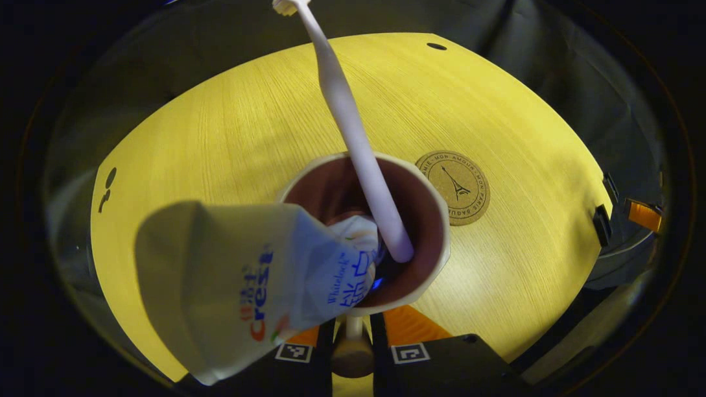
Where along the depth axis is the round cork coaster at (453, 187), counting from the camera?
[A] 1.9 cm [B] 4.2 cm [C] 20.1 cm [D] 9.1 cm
[C] 20.1 cm

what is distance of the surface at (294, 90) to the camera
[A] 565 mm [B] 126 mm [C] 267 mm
[C] 267 mm

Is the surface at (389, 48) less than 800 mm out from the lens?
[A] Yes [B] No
[A] Yes

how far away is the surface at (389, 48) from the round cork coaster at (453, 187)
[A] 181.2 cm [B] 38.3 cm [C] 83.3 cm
[B] 38.3 cm

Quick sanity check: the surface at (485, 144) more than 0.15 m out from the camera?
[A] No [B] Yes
[B] Yes

